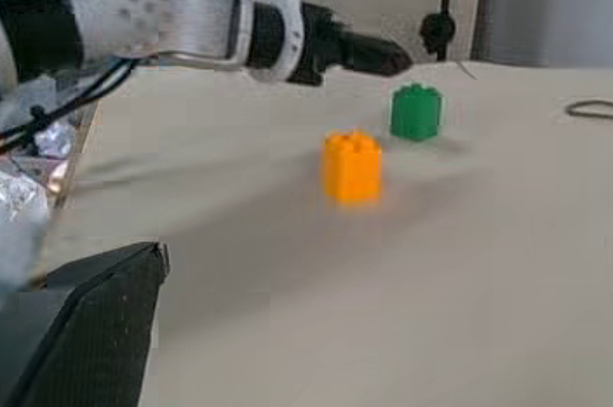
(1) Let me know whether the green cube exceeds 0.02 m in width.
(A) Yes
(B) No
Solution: (A) Yes
